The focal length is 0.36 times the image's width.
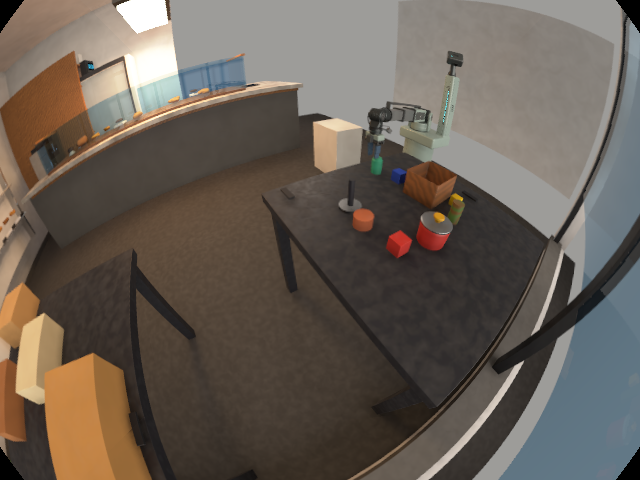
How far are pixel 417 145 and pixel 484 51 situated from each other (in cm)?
461.7

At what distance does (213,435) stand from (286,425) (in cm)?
43.3

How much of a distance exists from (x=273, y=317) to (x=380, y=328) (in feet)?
3.295

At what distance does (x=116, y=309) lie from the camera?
0.595m

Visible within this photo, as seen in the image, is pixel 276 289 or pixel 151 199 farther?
pixel 151 199

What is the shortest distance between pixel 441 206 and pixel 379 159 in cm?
41.2

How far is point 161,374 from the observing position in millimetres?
1069

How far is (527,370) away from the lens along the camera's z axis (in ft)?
3.144

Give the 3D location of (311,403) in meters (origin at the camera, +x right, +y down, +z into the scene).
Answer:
(-0.046, 0.892, 1.033)

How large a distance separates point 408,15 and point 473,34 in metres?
2.039

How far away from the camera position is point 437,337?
552 millimetres

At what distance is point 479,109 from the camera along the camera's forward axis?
3.847 metres

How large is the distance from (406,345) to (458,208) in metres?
0.621

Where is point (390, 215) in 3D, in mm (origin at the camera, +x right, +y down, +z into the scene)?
(301, -105, 946)

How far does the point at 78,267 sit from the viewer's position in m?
1.679

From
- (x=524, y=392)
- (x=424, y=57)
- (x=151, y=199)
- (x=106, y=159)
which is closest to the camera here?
(x=524, y=392)

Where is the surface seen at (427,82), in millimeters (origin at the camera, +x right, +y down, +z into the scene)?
(2872, -4207, 4654)

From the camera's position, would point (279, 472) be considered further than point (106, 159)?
No

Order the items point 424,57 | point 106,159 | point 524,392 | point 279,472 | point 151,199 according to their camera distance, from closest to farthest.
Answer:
1. point 279,472
2. point 524,392
3. point 106,159
4. point 151,199
5. point 424,57

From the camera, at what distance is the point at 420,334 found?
0.565 meters

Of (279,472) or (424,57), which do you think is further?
(424,57)

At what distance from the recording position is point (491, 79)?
3.176 metres

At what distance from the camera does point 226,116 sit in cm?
257.9
